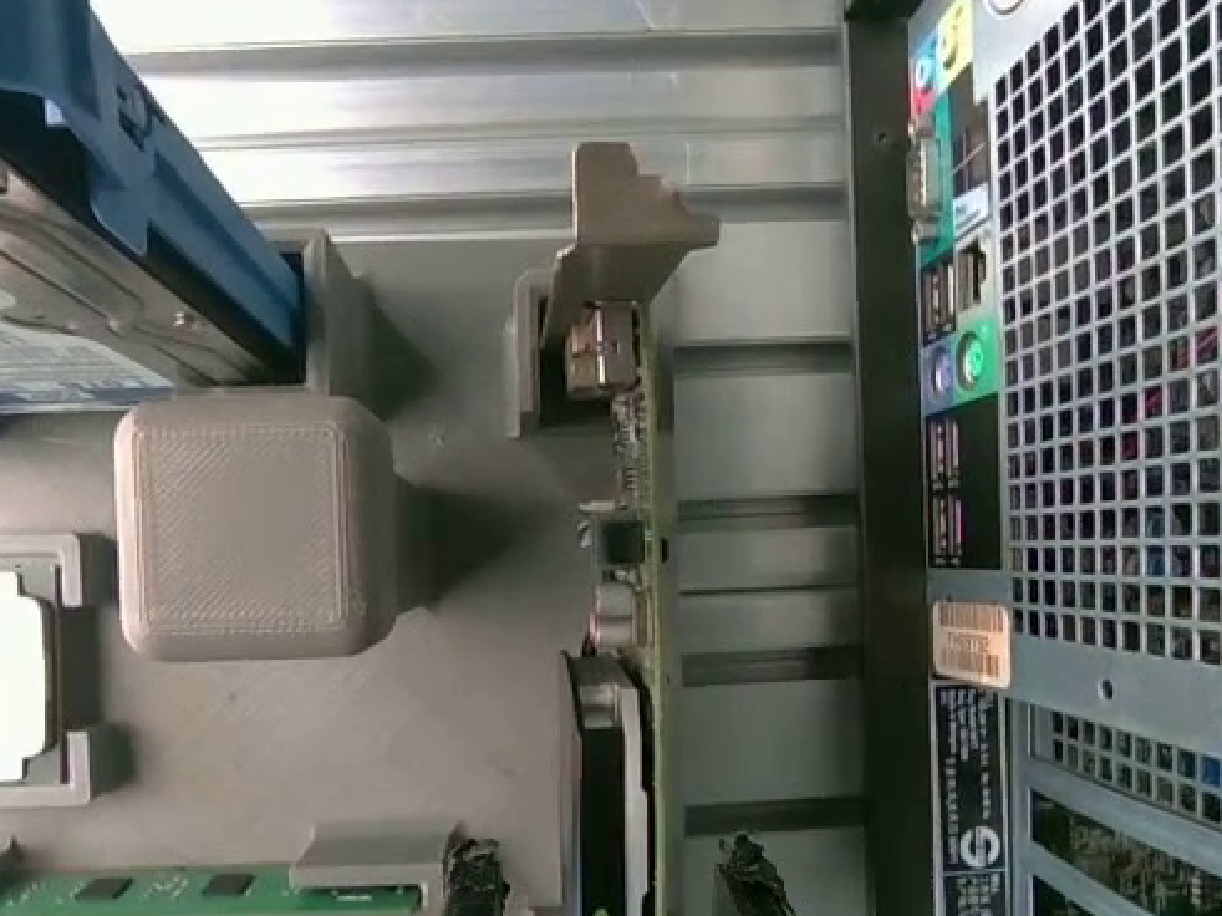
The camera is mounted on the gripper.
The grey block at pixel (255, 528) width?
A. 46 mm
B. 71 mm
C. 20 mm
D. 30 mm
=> D. 30 mm
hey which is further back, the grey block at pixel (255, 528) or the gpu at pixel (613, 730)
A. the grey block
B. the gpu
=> B. the gpu
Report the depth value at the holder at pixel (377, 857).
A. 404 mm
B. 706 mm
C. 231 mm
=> C. 231 mm
